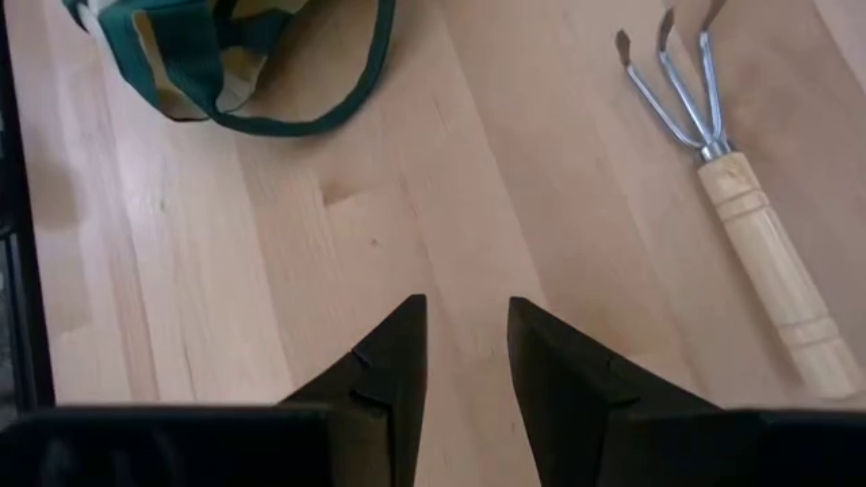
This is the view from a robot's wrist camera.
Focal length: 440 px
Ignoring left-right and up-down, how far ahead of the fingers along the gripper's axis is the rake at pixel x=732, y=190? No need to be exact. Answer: 7 centimetres
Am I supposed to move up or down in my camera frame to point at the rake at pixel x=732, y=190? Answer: Up
